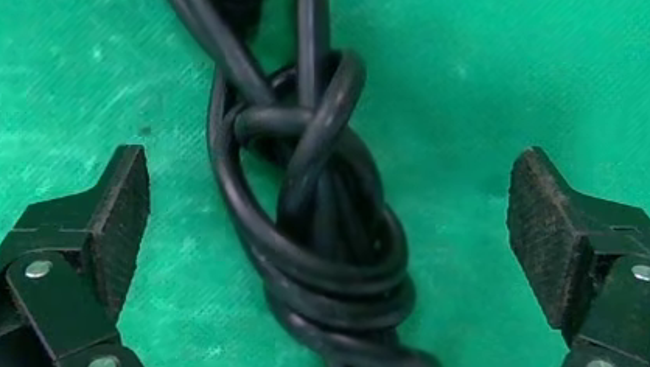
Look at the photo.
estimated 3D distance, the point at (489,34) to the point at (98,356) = 0.130 m
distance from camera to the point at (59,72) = 0.175 m
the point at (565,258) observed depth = 0.133 m
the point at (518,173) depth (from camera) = 0.162 m
